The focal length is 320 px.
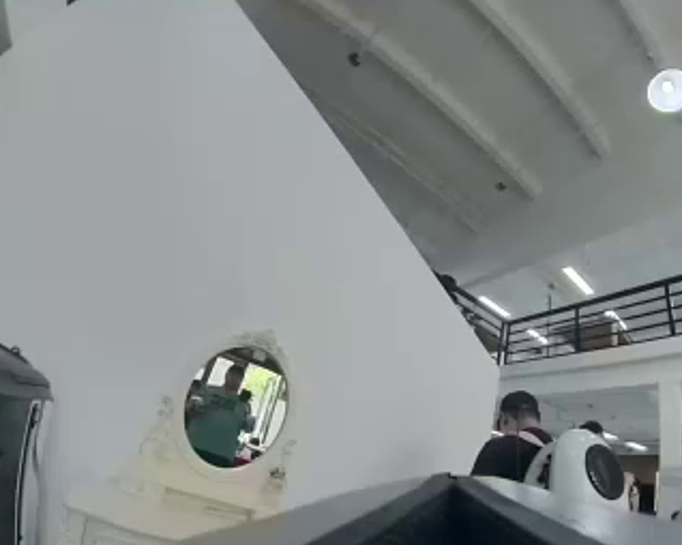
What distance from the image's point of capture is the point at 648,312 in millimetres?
2793

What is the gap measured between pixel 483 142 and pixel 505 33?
176.8 centimetres

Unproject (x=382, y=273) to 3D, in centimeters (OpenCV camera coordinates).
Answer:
(26.0, 0.4, 206.7)

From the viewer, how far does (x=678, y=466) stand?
1608 millimetres

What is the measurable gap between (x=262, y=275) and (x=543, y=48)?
5.03 metres

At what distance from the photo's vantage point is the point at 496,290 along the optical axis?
6065 millimetres

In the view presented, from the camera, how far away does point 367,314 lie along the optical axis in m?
1.92

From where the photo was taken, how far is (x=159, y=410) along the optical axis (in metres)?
1.32

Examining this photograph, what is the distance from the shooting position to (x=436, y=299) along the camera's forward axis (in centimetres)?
222.1

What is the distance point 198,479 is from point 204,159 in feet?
5.08

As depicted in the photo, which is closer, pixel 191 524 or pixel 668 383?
pixel 191 524

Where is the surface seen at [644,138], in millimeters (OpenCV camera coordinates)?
(4598, -2425, 3585)

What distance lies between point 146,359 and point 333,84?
16.577ft

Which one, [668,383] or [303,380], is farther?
[668,383]

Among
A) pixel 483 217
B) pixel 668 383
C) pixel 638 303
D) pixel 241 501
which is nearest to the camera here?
pixel 241 501

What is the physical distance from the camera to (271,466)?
1.41 meters

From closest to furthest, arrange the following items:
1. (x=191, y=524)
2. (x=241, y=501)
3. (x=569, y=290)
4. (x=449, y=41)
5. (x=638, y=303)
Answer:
(x=191, y=524) → (x=241, y=501) → (x=638, y=303) → (x=449, y=41) → (x=569, y=290)

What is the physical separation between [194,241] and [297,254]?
526 mm

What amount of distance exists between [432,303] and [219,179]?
1.52 meters

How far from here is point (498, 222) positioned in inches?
236.02

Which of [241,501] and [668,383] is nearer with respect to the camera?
[241,501]

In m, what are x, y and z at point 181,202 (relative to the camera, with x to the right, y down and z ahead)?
(-0.804, -0.351, 1.660)

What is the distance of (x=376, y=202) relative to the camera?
2245mm
